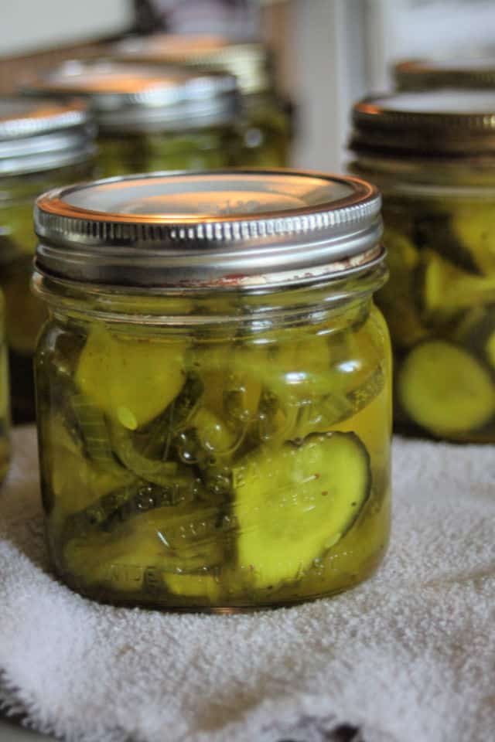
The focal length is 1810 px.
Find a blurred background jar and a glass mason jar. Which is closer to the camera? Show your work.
Blurred background jar: pixel (151, 114), depth: about 55.7 cm
Glass mason jar: pixel (213, 387), depth: about 37.1 cm
Depths: 37.1 < 55.7
Closer: glass mason jar
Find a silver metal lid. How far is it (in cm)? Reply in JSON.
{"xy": [208, 229], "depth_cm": 36.5}
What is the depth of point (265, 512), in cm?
37.6
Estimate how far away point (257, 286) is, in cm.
37.1
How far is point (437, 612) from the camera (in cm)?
38.4
